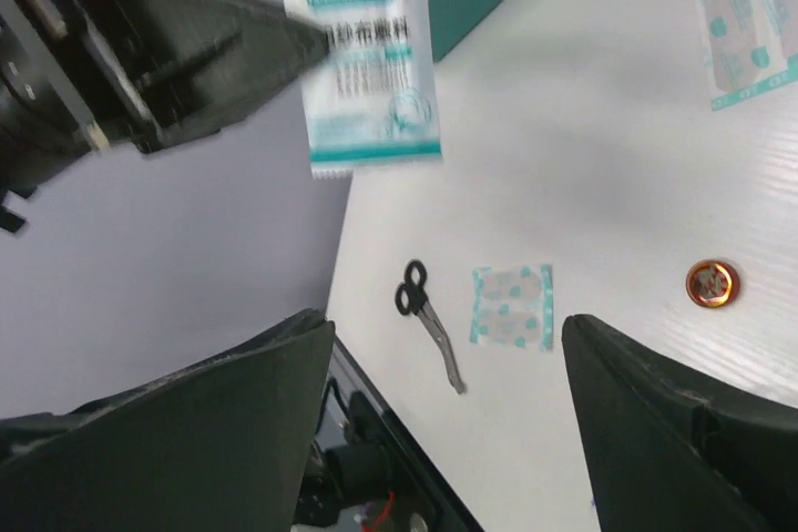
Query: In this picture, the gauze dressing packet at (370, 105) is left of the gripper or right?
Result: left
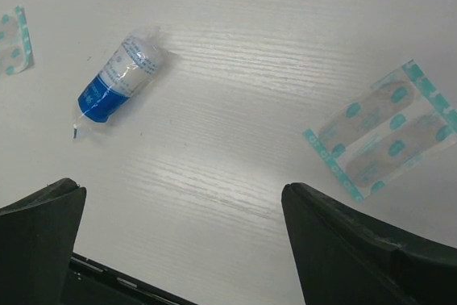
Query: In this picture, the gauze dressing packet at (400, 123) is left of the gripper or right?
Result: right
